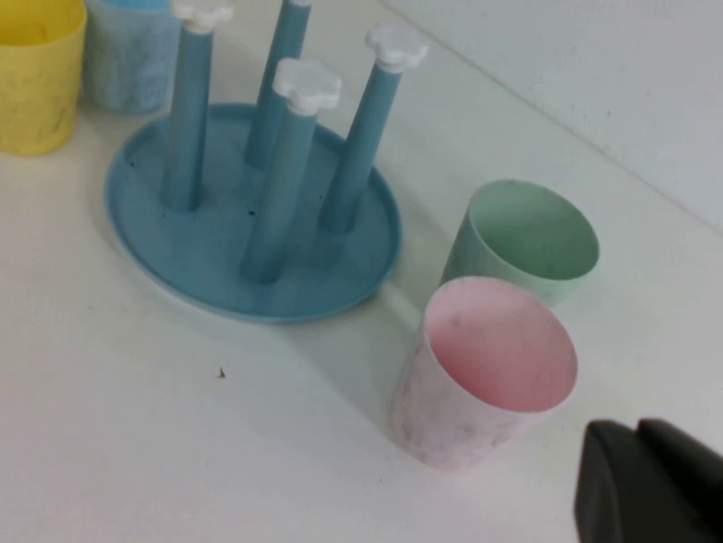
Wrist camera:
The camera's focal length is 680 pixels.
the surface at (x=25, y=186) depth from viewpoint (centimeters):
41
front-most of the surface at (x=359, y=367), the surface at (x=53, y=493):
surface at (x=53, y=493)
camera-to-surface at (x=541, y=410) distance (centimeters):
33
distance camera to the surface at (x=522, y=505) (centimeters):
37
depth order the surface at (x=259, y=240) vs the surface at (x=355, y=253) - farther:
surface at (x=355, y=253)
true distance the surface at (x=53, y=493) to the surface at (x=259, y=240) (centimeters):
16
